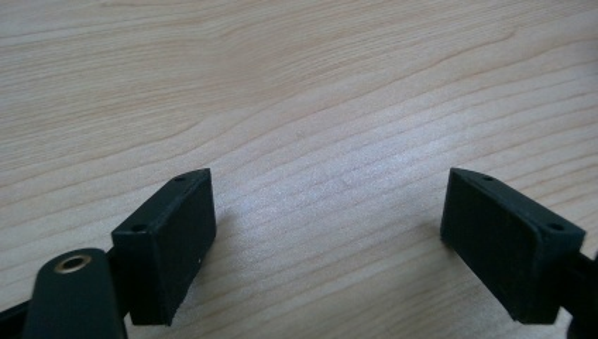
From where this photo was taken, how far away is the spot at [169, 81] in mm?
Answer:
137 mm
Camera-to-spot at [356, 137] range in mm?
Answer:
122 mm
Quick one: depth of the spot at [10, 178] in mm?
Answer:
115 mm
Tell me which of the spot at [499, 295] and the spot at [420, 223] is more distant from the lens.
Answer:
the spot at [420, 223]
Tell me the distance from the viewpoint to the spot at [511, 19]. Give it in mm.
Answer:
156 mm
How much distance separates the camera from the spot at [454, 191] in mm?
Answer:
84 mm
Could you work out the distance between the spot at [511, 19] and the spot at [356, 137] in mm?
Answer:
113 mm
